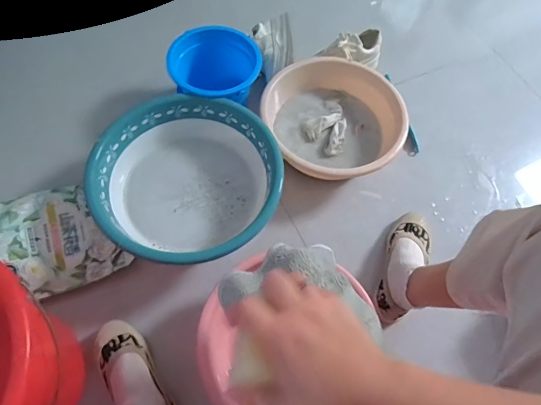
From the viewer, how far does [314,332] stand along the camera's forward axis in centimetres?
28.1

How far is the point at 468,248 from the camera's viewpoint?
0.555 metres

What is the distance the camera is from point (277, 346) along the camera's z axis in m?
0.278

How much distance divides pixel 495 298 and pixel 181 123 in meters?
0.700

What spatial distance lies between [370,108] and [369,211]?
0.866 ft

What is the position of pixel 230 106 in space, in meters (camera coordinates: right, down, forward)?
(-0.083, -0.202, 0.807)

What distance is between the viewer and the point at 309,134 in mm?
901

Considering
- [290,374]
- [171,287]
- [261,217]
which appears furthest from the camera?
[171,287]

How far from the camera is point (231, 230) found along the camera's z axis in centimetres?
79.0

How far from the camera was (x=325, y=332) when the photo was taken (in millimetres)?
282

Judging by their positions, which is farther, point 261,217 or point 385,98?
point 385,98

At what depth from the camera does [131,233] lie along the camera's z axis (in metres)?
0.756

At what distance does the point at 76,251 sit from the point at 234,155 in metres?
0.378

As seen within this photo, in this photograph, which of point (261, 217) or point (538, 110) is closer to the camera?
point (261, 217)

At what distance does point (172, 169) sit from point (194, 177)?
5.4cm

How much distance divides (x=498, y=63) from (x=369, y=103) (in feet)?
1.418

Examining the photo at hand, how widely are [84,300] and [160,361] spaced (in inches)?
7.83

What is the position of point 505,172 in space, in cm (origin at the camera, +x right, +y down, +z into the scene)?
(56.7, -7.2, 92.7)

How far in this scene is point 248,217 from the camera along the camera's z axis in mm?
806

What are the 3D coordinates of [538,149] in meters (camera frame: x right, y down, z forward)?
(0.705, -0.138, 1.008)

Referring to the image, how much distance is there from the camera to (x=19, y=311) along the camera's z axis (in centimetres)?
46.2

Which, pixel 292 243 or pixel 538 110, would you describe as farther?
pixel 538 110

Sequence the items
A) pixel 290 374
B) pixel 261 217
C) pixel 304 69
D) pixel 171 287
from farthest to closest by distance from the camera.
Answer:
pixel 304 69
pixel 171 287
pixel 261 217
pixel 290 374
